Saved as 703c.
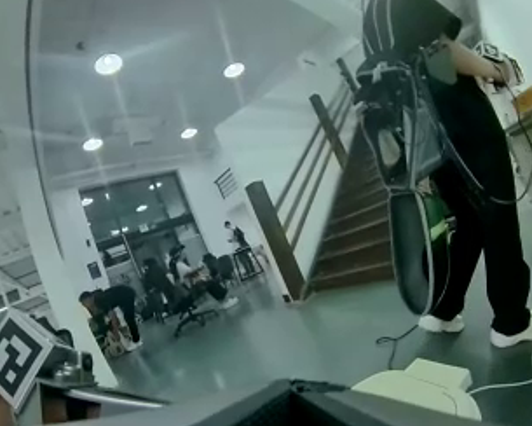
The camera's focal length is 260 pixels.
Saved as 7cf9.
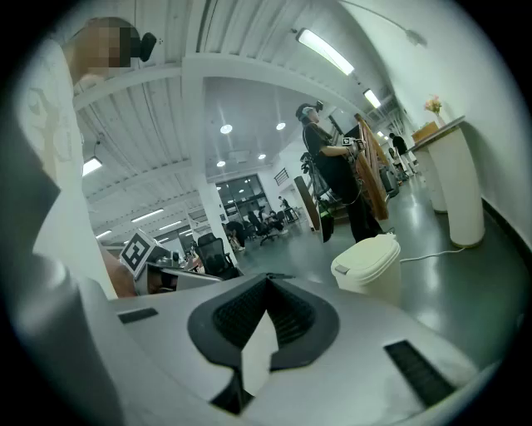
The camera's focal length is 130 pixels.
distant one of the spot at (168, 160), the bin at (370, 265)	The spot at (168, 160).
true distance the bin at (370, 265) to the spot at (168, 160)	11.0 ft.
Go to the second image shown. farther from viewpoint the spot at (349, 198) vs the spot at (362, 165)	The spot at (362, 165).
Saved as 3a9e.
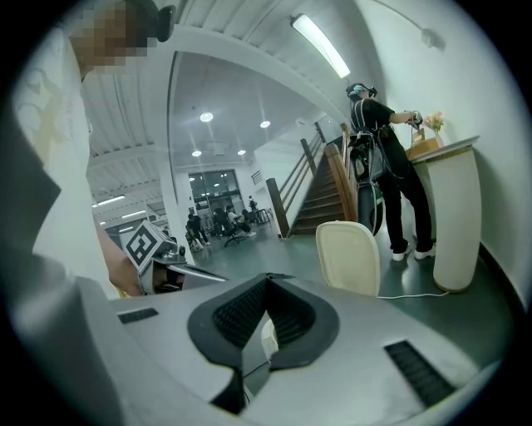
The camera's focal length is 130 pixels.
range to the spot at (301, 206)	10.2 ft.
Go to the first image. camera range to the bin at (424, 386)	1.0 ft.
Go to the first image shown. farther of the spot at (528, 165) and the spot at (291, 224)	The spot at (291, 224).
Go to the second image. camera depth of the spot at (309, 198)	9.3 ft.
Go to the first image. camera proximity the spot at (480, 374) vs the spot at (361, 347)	The spot at (480, 374).
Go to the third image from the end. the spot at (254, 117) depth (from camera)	11.1 ft.
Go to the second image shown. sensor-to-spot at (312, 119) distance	3.1 ft.
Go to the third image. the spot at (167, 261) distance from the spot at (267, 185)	8.5 ft.
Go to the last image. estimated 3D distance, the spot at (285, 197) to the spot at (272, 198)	1.1 ft.
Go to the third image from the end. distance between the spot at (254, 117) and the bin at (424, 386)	11.3 ft.
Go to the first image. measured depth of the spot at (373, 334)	4.3 ft.
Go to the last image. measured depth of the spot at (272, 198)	8.9 ft.
